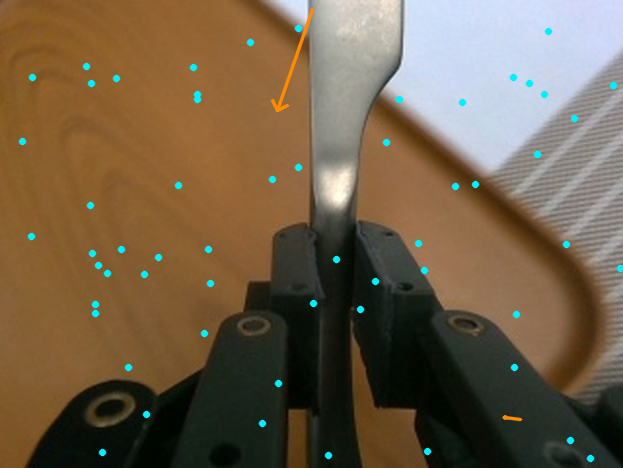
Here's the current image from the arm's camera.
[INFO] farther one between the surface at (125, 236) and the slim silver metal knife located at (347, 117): The surface at (125, 236).
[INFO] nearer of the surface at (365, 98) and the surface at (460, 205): The surface at (365, 98).
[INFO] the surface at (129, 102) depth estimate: 23 centimeters.
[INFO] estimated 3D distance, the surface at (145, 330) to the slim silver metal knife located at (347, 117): 14 centimeters.
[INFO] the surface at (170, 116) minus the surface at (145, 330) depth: 3 centimeters.
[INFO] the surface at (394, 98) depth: 20 centimeters.
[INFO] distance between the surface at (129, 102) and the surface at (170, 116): 3 centimeters.
